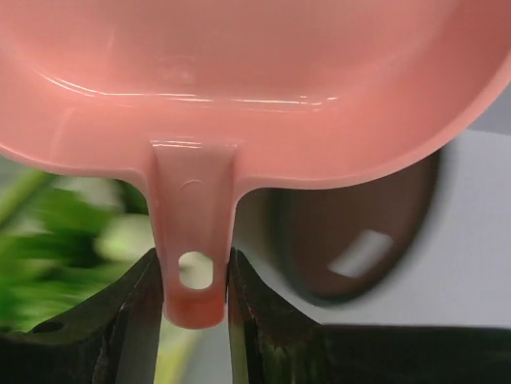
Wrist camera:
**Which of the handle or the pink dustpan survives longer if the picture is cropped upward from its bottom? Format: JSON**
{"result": "the pink dustpan"}

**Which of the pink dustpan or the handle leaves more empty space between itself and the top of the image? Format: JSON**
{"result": "the handle"}

